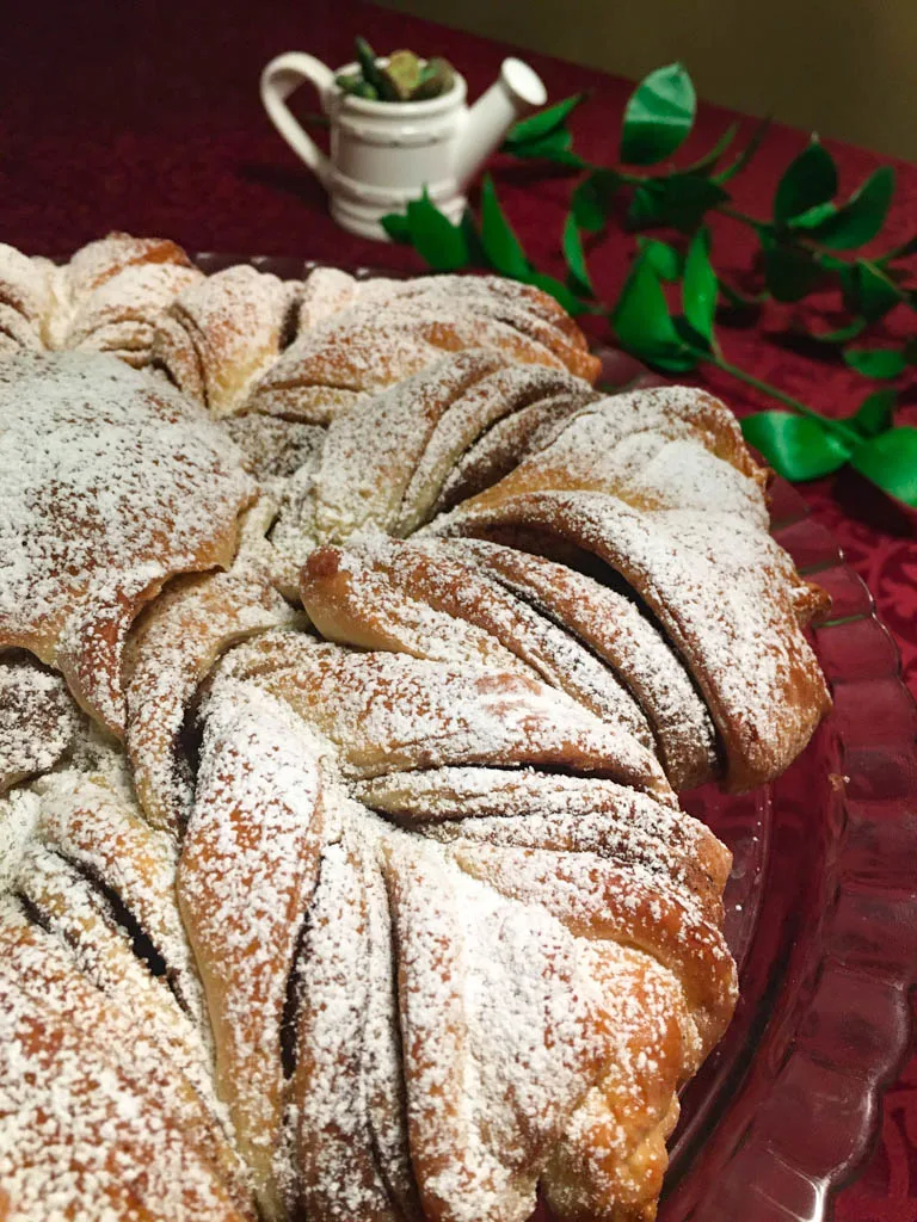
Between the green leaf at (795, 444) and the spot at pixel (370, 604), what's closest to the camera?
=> The spot at pixel (370, 604) is nearer.
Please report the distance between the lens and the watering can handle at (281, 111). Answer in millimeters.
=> Approximately 623 millimeters.
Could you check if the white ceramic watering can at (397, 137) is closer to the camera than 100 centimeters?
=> Yep.
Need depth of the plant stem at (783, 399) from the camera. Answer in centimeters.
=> Somewhere near 54.0 centimeters.
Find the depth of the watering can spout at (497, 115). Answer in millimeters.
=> Maybe 594 millimeters.
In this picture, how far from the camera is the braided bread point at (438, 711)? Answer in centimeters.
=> It's roughly 35.5 centimeters from the lens.
